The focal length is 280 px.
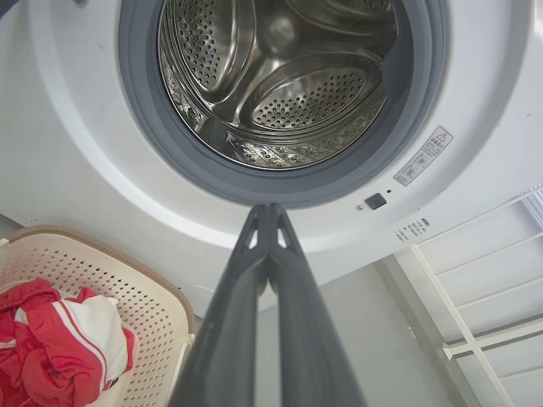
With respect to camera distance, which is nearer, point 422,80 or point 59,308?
point 422,80

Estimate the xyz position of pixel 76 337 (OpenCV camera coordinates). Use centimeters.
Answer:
(-26.3, 18.1, 37.1)

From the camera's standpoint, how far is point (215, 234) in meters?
0.450

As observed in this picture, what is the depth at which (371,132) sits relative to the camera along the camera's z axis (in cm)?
36.9

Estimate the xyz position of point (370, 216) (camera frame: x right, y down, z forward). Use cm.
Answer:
(14.7, 1.9, 41.4)

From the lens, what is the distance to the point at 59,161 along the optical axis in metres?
0.361

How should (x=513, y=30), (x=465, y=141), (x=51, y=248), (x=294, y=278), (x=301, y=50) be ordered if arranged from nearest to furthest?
(x=294, y=278), (x=513, y=30), (x=465, y=141), (x=51, y=248), (x=301, y=50)

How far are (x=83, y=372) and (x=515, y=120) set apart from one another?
59.9 cm

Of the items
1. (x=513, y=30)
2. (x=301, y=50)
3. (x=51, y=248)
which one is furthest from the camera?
(x=301, y=50)

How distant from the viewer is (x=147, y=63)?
312 millimetres

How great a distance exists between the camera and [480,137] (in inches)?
12.22

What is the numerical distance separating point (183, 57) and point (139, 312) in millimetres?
562

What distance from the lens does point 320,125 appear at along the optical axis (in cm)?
74.9

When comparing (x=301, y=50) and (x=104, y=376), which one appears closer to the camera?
(x=104, y=376)

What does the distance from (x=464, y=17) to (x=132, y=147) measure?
398 mm

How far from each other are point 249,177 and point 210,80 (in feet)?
1.271

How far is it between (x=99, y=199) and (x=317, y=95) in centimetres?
54.5

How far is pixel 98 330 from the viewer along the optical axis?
40.1cm

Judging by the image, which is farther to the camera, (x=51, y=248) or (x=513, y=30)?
(x=51, y=248)

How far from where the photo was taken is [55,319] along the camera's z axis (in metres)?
0.368

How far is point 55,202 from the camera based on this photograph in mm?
411

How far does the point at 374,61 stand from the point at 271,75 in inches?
9.63

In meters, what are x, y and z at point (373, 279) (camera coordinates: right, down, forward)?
(0.509, 0.383, 1.404)
